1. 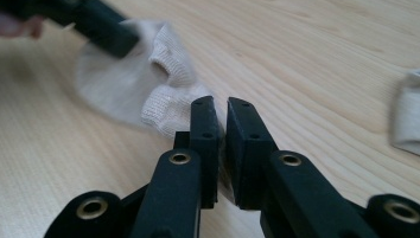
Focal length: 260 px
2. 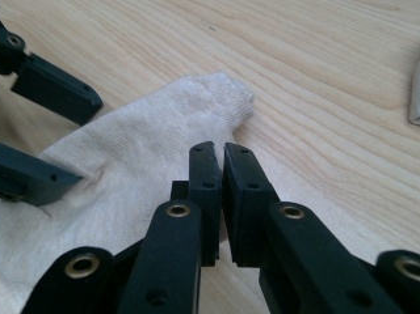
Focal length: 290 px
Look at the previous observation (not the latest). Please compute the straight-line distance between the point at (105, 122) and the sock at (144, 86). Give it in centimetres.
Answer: roughly 4 cm
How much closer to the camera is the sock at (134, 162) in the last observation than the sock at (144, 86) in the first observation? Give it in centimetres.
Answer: 5 cm
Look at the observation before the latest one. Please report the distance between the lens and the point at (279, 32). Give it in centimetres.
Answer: roughly 27 cm
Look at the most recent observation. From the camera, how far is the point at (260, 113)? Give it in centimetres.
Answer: roughly 16 cm
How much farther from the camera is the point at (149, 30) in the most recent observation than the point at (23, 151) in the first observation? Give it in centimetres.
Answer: 4 cm
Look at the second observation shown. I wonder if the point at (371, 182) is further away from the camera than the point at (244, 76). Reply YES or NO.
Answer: NO
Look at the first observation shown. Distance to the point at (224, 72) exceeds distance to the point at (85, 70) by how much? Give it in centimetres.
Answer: roughly 5 cm
